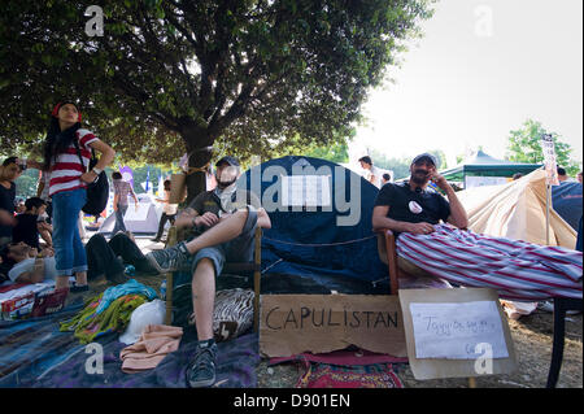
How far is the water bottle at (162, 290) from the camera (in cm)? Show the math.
Edges: (163, 279), (163, 299)
Actual size ≈ 16.2 cm
Size in pixels = 299 - 279 = 20 px
Focal length ≈ 300 px
Depth = focal length · actual size / size in pixels = 300 · 16.2 / 20 = 243.0 cm
